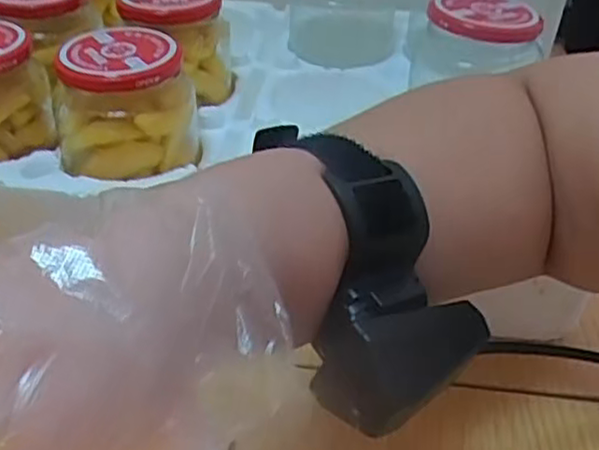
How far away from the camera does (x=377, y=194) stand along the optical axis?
24.6cm

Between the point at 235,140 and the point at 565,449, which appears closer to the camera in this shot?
the point at 565,449

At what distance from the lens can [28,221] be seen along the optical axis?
392mm

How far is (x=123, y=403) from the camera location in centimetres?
15.9

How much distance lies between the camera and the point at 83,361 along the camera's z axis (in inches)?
6.09

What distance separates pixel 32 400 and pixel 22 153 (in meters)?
0.30

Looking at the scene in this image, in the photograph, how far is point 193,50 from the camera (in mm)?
455

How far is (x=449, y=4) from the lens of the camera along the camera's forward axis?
445 millimetres

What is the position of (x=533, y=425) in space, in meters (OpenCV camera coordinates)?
(0.117, 0.100, 0.364)

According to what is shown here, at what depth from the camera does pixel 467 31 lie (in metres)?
0.42

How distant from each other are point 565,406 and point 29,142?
1.103 ft

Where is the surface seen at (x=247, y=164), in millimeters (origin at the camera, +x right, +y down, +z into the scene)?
(-19, -22, 247)

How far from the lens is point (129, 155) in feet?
1.27

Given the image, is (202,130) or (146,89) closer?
(146,89)

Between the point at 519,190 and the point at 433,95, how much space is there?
5.5 centimetres

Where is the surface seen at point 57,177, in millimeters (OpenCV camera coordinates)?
(-138, -27, 390)

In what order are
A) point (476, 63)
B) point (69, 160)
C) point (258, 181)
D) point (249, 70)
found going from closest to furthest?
point (258, 181), point (69, 160), point (476, 63), point (249, 70)

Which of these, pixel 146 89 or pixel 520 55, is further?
pixel 520 55

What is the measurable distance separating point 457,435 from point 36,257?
0.26m

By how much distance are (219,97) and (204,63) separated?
3.6 centimetres

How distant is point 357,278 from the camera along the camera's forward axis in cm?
24.4

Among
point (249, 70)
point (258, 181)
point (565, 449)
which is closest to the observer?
point (258, 181)

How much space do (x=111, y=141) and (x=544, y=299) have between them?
251mm
